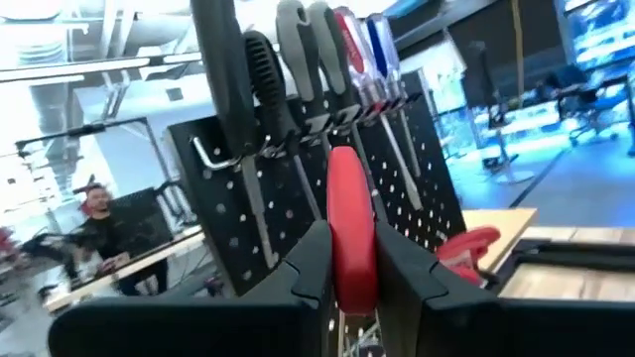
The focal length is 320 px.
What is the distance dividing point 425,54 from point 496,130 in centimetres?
147.5

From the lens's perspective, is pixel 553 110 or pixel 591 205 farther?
pixel 553 110

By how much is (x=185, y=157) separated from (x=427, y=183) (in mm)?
270

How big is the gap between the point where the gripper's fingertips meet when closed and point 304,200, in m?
0.161

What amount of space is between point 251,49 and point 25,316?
403.1 cm

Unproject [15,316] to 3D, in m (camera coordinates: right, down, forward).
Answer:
(-2.782, 1.235, 2.907)

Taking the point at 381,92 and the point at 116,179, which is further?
the point at 116,179

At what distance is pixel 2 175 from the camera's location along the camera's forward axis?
3.126 m

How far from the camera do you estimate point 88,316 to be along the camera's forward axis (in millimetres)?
35

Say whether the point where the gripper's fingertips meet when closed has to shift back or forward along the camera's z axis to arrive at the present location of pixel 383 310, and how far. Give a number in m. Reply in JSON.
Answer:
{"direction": "back", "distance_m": 0.026}

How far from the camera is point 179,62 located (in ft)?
13.162

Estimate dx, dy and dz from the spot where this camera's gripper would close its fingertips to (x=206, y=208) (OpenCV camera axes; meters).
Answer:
(-0.088, 0.000, 0.112)

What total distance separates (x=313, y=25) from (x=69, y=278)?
2529mm

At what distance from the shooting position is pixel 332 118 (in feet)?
0.896

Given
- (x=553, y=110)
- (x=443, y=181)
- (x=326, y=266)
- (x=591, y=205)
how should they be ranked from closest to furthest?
(x=326, y=266), (x=443, y=181), (x=591, y=205), (x=553, y=110)

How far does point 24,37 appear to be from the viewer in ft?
10.074

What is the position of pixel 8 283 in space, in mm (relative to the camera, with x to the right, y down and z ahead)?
(-2854, 930, 2914)

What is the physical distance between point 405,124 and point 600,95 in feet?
15.640

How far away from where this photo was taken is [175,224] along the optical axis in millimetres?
2351

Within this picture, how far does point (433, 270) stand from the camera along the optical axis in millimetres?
70

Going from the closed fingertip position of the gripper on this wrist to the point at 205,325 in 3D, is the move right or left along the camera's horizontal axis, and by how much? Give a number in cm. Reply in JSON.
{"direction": "left", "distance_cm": 2.3}

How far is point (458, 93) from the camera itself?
4418 mm

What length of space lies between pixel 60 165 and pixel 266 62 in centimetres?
412.1

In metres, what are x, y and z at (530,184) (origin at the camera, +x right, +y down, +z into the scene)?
(2.254, 0.038, 3.427)

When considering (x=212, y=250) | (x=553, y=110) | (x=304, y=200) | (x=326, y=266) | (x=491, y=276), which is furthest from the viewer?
(x=553, y=110)

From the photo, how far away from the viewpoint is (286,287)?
0.063 metres

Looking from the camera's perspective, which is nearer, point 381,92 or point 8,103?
point 381,92
